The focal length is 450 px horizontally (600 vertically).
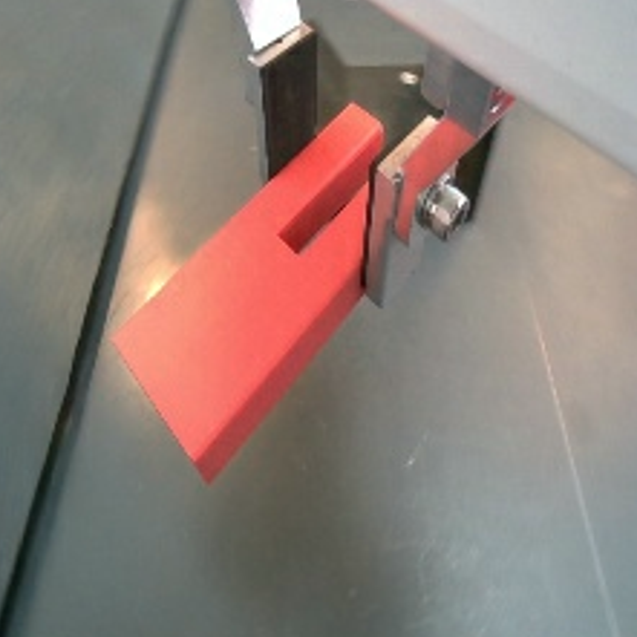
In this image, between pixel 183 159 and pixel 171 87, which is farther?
pixel 171 87

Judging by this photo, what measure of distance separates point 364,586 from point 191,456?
111mm

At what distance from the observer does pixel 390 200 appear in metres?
0.12

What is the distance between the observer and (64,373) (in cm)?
22.6

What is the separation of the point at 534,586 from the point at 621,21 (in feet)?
0.61

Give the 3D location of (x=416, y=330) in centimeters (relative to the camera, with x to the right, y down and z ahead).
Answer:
(5.4, 0.5, 24.8)

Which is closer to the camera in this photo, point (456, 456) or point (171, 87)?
point (456, 456)

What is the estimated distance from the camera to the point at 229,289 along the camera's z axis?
134 millimetres

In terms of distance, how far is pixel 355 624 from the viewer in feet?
0.61

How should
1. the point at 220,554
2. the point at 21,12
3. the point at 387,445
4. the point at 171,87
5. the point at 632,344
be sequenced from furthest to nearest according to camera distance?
1. the point at 171,87
2. the point at 21,12
3. the point at 632,344
4. the point at 387,445
5. the point at 220,554

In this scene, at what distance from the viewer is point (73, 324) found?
237 mm

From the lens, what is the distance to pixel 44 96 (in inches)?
10.52

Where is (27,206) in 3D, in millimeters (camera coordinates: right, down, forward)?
(-157, -46, 239)

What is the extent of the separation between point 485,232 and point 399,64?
13.2 cm

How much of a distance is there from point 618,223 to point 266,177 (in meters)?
0.24

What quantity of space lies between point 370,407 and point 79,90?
240mm

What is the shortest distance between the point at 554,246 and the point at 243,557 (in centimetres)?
22.1

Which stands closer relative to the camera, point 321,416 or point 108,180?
point 321,416

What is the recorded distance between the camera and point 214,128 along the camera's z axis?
12.89 inches

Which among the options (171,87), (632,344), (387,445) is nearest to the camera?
(387,445)

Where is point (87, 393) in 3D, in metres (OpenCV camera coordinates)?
(-0.121, 0.030, 0.235)

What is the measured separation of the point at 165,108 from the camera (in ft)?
1.11

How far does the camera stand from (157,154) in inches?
12.42
